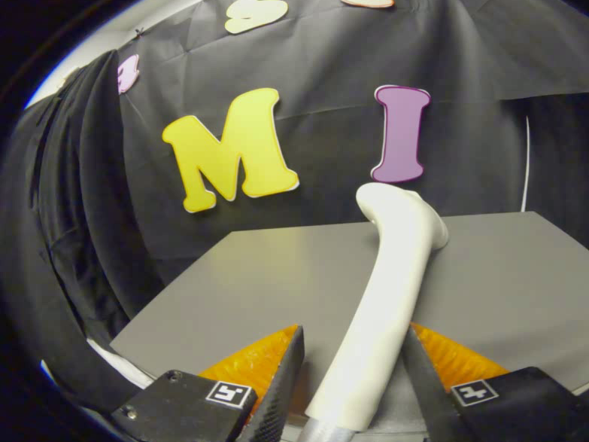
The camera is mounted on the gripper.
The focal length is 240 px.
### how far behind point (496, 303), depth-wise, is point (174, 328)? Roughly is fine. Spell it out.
Seven centimetres.

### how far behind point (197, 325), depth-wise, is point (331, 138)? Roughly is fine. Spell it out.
Thirty-five centimetres.

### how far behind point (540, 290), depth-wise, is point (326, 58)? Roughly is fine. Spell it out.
Thirty-five centimetres.

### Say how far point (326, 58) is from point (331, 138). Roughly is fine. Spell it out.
Twenty-five centimetres.

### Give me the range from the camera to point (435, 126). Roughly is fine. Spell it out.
Forty-six centimetres.

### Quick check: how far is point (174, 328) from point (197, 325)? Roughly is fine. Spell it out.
Three centimetres.

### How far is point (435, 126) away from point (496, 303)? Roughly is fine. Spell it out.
Fifty-one centimetres.

